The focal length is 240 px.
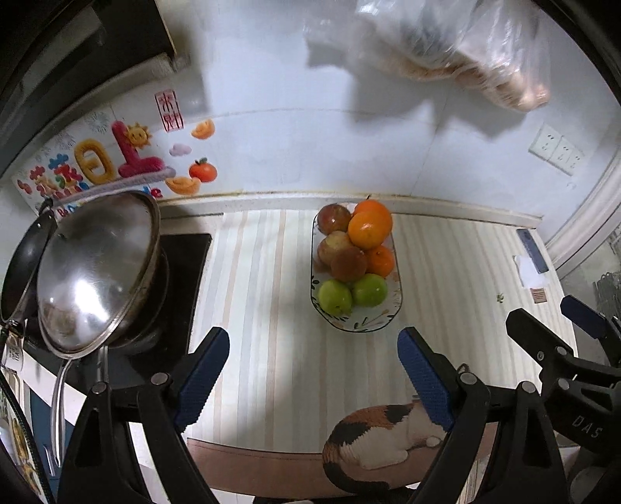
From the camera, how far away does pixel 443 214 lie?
1.706ft

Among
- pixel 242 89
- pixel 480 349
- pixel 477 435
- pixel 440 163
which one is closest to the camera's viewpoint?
pixel 477 435

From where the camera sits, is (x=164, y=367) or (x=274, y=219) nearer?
(x=164, y=367)

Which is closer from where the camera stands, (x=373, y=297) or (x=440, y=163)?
(x=373, y=297)

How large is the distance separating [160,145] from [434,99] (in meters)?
0.499

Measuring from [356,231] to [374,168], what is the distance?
0.155 m

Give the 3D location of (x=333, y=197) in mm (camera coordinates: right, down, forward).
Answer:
(45, -137, 487)

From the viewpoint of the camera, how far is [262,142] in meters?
0.376

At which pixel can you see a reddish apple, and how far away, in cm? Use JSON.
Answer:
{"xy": [334, 218], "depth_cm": 42.8}

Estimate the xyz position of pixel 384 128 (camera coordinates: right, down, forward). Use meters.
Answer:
(0.126, -0.231, 0.350)

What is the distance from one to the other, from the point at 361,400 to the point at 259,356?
0.582 feet

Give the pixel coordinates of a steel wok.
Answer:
(97, 268)

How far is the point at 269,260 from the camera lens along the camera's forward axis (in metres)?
0.448

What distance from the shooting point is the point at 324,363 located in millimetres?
353

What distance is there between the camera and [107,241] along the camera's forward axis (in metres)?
0.260

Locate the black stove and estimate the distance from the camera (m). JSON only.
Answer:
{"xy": [186, 287], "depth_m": 0.409}

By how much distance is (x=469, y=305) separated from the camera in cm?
40.5

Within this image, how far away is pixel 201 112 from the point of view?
0.308 metres

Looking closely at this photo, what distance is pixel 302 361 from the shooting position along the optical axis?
1.161 ft

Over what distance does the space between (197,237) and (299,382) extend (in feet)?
1.172
